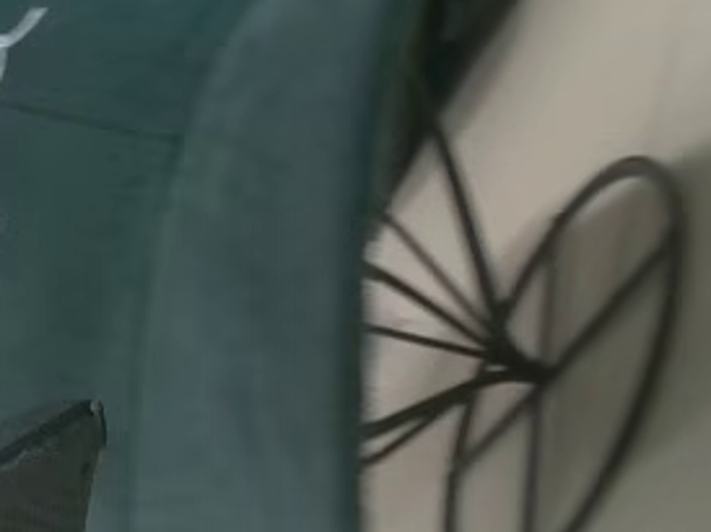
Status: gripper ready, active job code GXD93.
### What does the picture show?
A blurry close-up of a dark teal surface in front of a thin black frame of rods and a loop, against a beige background.

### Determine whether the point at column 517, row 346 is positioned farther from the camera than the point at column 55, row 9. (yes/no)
yes

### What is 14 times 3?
14 times 3 is 42.

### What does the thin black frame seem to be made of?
Metal wire or rods

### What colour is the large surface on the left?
It is a dark teal, or blue-green.

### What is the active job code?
GXD93

